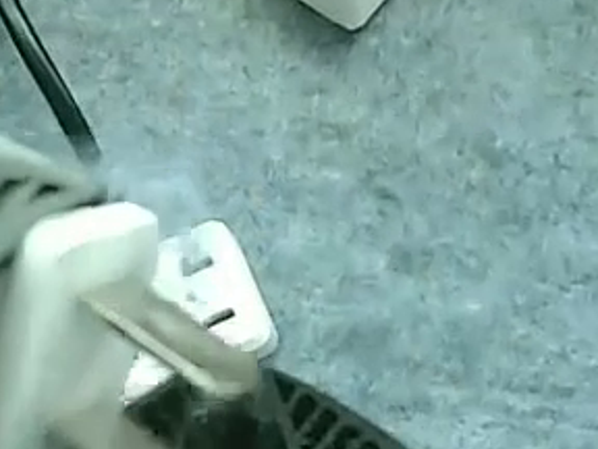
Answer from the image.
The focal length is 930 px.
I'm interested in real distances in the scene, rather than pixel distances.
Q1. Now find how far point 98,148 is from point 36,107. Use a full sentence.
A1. The real-world distance between point 36,107 and point 98,148 is approximately 1.9 centimetres.

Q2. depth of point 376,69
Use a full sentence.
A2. The estimated depth of point 376,69 from the camera is 23.2 centimetres.

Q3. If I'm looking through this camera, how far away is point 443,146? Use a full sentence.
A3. Point 443,146 appears at a camera distance of 22.6 centimetres.

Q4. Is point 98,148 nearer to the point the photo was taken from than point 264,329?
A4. no

